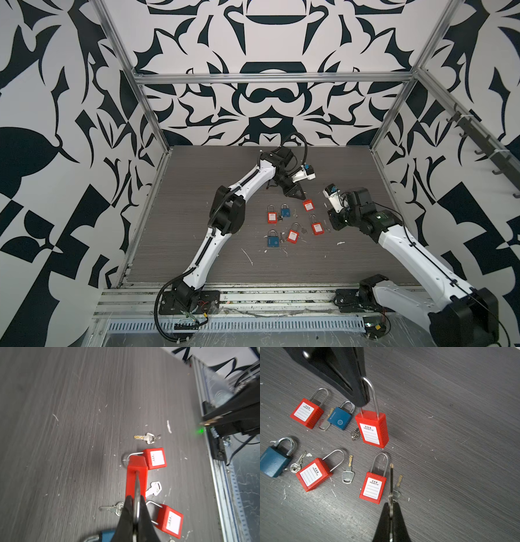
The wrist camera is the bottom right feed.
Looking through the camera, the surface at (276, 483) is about 21.3 cm away.
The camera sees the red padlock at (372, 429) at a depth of 14.6 cm.
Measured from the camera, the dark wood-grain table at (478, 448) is 24.7 cm away.
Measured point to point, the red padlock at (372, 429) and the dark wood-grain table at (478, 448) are 24.9 cm apart.
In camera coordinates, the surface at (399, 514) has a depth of 7.7 cm.
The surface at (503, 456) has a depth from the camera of 24.7 cm.
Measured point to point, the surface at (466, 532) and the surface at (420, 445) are 18.3 cm apart.
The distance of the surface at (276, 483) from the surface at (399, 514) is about 26.5 cm.
